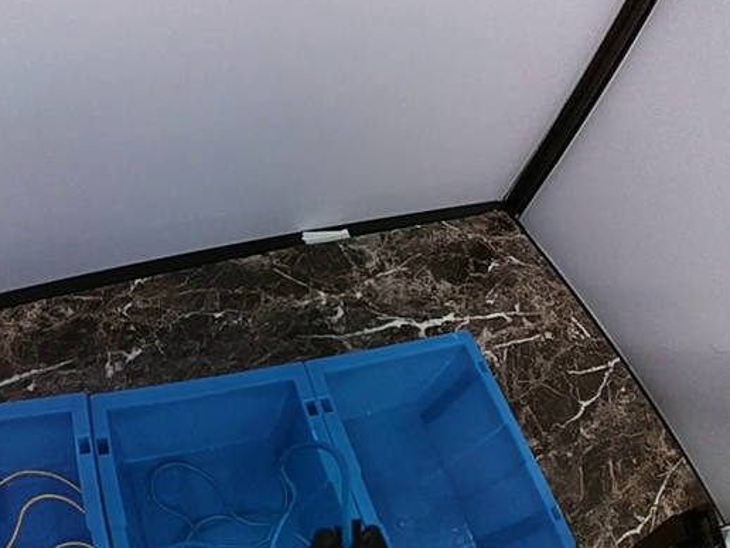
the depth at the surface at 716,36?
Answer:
0.471m
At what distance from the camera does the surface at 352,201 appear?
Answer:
0.624m
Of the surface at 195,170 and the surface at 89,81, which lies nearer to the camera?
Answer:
the surface at 89,81
